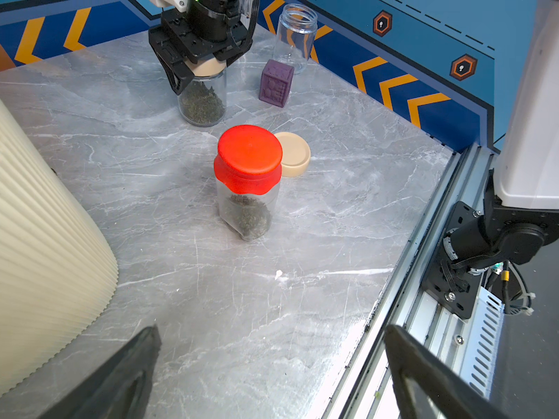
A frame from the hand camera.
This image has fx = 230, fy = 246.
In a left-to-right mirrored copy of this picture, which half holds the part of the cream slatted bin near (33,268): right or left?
right
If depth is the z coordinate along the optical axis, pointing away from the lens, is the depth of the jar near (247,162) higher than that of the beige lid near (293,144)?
no
